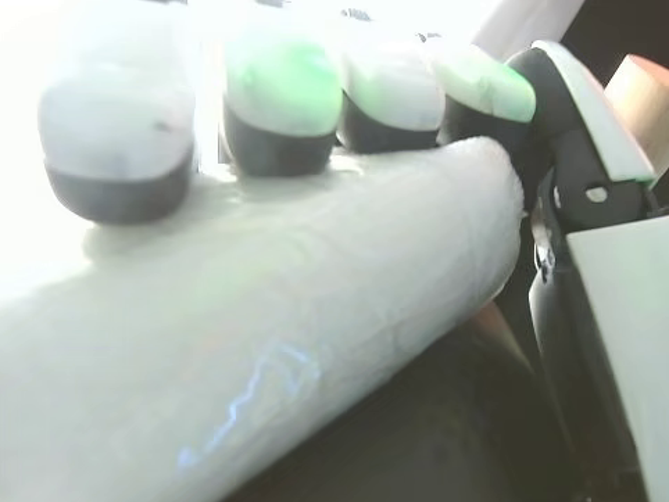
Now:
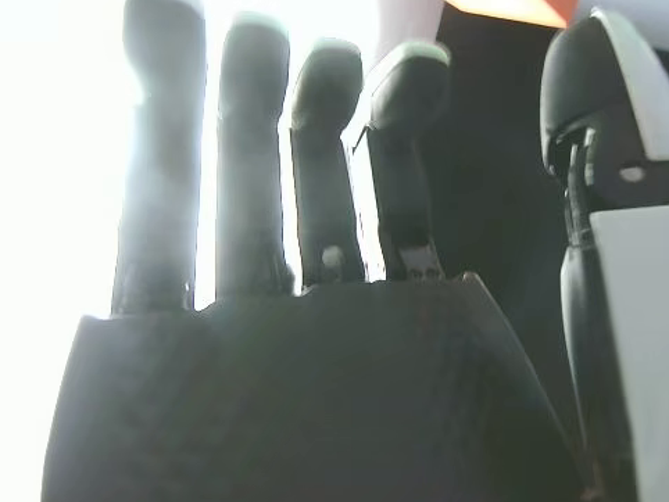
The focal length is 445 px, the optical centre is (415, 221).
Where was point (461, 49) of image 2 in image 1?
[623, 6]
